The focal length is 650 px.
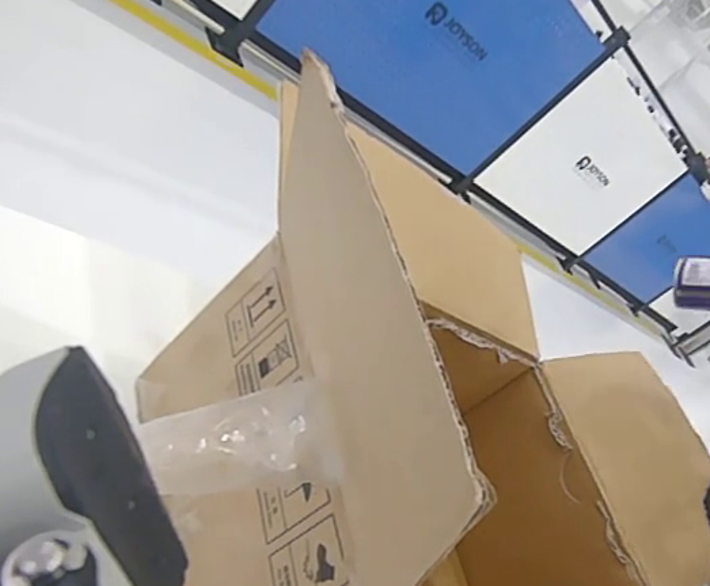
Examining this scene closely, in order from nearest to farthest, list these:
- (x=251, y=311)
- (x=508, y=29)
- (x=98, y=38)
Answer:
(x=251, y=311), (x=98, y=38), (x=508, y=29)

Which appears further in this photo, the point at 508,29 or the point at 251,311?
the point at 508,29

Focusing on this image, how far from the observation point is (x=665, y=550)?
1.514 feet

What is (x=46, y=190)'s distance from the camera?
1.481m

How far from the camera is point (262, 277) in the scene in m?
0.384

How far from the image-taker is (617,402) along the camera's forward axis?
554 millimetres

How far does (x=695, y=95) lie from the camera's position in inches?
233.14

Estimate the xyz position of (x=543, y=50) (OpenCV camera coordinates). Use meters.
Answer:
(0.822, -1.053, 2.864)

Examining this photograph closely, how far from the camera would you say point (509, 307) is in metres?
0.575

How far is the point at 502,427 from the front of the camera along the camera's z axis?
57.3 centimetres

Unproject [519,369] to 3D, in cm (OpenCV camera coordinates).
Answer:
(14.9, 6.9, 57.3)

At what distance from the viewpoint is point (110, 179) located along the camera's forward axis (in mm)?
1643

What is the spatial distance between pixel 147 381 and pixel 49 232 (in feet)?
0.468

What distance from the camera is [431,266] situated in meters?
0.506

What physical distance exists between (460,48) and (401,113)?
367 mm

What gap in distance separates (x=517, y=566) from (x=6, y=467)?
1.677 feet

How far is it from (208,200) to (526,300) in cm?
140.6

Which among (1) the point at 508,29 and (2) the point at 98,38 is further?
(1) the point at 508,29

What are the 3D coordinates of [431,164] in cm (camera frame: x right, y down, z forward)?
(37.3, -61.6, 319.5)

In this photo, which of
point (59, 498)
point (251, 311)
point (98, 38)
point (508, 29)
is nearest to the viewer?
point (59, 498)

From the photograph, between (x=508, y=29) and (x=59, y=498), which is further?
(x=508, y=29)

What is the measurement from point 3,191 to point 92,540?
149.4 cm

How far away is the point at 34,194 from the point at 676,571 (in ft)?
4.641
